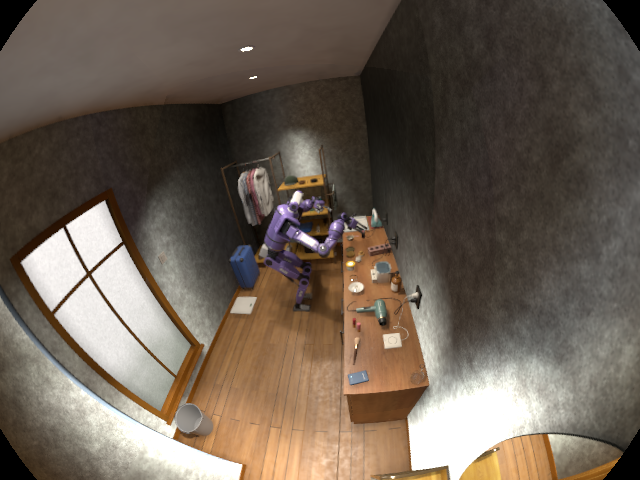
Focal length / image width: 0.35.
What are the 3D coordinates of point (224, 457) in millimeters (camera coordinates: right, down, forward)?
(-773, 1760, 1073)

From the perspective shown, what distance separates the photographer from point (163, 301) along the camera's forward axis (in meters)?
1.54

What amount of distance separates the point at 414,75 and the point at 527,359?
1080 mm

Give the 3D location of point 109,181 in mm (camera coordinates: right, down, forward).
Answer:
(-1499, -417, 1052)

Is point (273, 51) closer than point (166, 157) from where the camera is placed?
Yes

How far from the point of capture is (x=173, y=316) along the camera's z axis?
1.62 meters

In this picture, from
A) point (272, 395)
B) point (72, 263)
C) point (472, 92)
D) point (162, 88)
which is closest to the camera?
point (472, 92)

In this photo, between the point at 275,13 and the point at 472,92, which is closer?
the point at 472,92

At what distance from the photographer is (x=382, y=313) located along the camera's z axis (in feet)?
4.14

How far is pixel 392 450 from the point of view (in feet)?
3.48

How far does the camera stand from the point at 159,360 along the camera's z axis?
1.37 metres

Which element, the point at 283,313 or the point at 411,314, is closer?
the point at 411,314

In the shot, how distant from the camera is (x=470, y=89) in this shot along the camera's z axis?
40.2 cm

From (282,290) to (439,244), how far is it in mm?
2358

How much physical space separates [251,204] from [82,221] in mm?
2098

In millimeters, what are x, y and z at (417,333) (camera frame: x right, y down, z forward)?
(592, 568, 1189)

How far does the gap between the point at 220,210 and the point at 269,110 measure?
4.901 ft

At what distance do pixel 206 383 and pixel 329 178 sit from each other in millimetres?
2966

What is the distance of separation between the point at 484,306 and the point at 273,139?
303.1cm

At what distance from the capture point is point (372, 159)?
259.9cm

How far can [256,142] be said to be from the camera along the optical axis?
286.4cm

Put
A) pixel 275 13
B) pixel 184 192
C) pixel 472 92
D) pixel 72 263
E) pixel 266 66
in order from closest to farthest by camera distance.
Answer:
1. pixel 472 92
2. pixel 275 13
3. pixel 72 263
4. pixel 266 66
5. pixel 184 192

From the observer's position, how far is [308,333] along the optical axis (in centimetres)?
221.9
